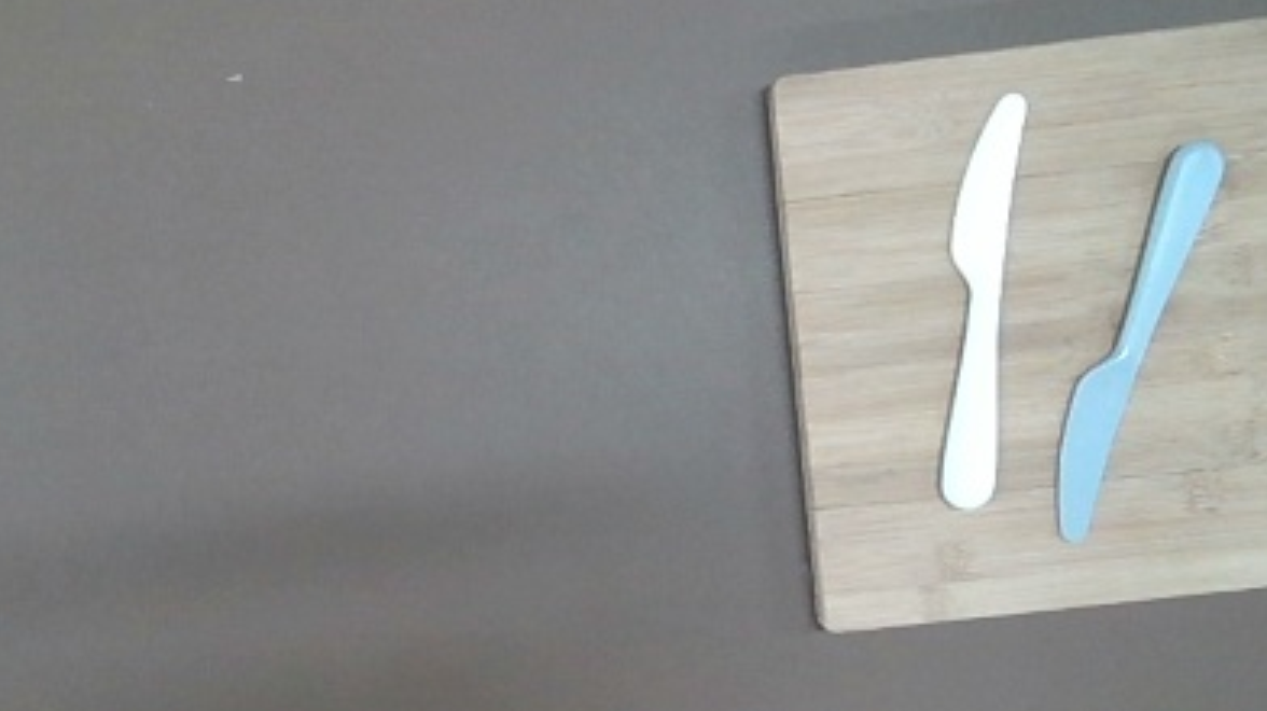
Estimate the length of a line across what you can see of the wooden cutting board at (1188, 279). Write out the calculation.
Real size ≈ 23.5 cm
Edge pixels: (1162, 33), (1221, 589)
Size in pixels = √((1221 - 1162)² + (589 - 33)²) = 559 px
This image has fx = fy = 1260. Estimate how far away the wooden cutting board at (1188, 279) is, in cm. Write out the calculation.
Distance = focal length · real size / size in pixels = 1260 · 23.5 / 559 = 53.0 cm
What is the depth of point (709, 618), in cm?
55.6
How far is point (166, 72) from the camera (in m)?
0.541
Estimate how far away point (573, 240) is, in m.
0.542
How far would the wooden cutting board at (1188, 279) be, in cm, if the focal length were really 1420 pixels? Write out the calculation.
Distance = focal length · real size / size in pixels = 1420 · 23.5 / 559 = 59.7 cm
